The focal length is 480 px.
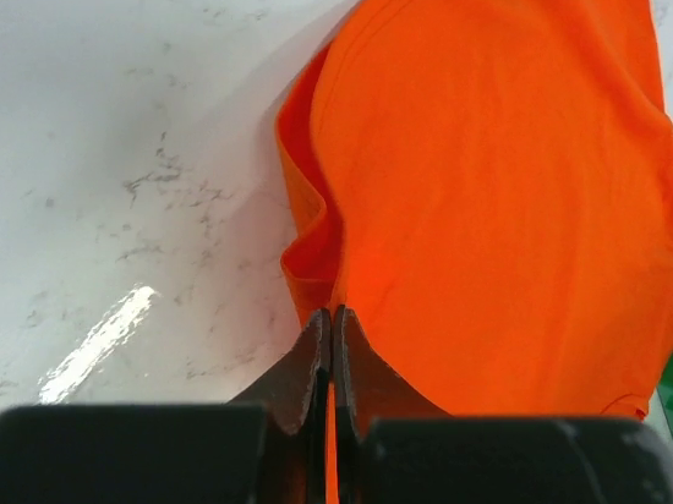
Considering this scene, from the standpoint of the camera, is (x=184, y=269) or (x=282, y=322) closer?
(x=184, y=269)

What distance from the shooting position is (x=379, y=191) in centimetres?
27.1

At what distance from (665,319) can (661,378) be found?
10.0 cm

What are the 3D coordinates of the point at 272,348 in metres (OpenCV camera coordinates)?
(-0.034, 0.051, 0.255)

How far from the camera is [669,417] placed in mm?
631

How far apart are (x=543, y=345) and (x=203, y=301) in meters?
0.303

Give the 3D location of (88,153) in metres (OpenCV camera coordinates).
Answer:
(-0.097, -0.038, 0.186)

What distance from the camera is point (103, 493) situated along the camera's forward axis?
0.030 meters

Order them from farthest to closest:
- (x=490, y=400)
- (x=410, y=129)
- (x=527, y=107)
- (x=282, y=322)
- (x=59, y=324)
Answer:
(x=490, y=400)
(x=527, y=107)
(x=410, y=129)
(x=282, y=322)
(x=59, y=324)

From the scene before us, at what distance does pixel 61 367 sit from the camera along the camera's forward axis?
197mm

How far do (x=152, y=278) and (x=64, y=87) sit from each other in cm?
8.3

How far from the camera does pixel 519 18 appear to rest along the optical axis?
1.004ft

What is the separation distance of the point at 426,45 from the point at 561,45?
5.08 inches

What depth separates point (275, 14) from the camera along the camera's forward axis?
0.711 ft

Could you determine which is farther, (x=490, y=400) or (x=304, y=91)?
(x=490, y=400)

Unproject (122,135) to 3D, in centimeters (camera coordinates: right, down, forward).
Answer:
(-8.6, -4.7, 19.2)

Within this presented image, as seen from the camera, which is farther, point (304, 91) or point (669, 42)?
point (669, 42)

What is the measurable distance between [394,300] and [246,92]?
0.490 feet

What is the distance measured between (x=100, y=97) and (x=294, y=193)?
0.304ft

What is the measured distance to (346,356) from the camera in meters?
0.103

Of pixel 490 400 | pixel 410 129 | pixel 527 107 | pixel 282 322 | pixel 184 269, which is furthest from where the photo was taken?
pixel 490 400

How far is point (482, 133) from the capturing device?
30.9 centimetres

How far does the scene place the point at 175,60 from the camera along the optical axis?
0.646 ft
